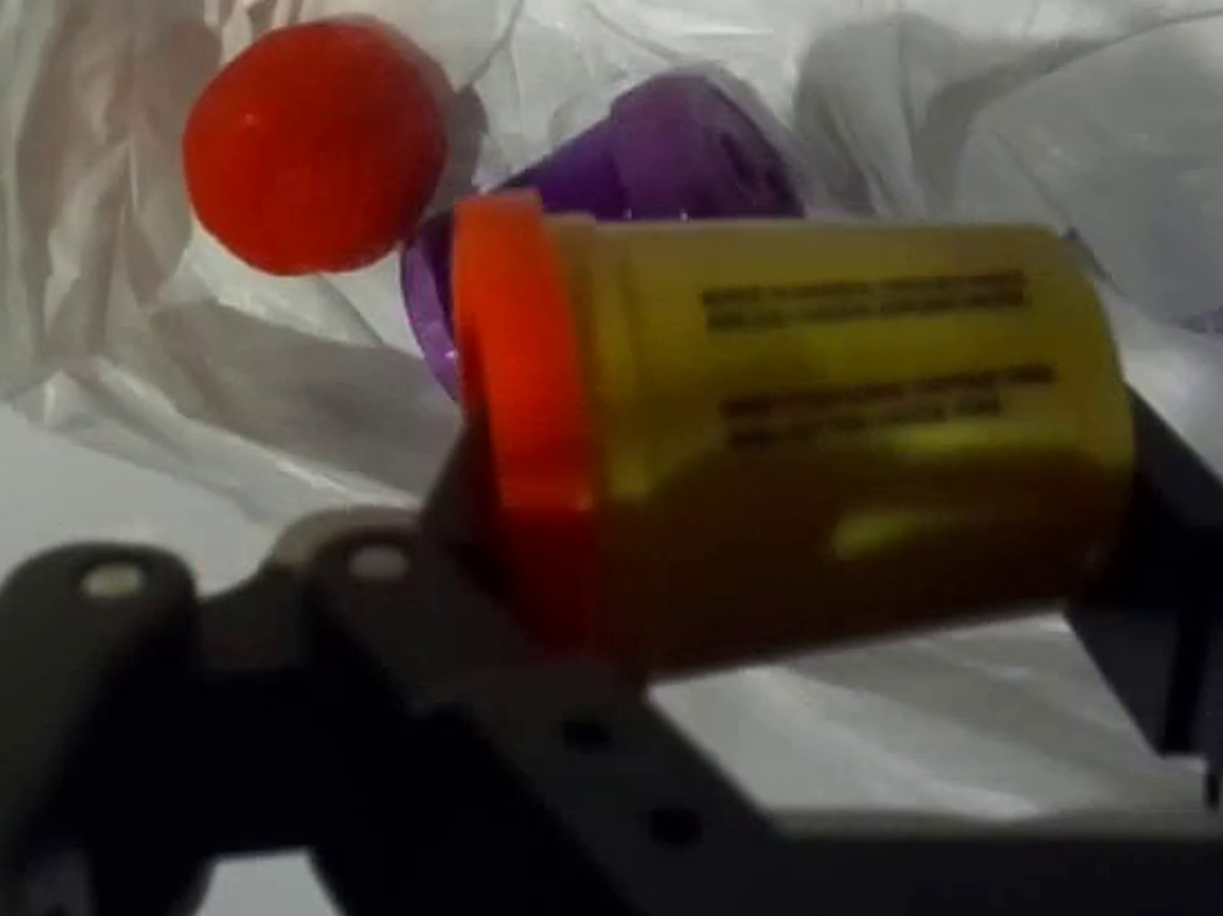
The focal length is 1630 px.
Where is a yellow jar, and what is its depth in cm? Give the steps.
Location: (846, 423)
Edges: (481, 439), (1135, 439)
Size in the image = 1135 − 481 = 654 px
Real size ≈ 5.8 cm
Depth = focal length × real size ÷ size in the image = 1630 × 5.8 ÷ 654 = 14.5 cm
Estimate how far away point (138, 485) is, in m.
0.36
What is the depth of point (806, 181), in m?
0.28
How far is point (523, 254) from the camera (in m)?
0.15
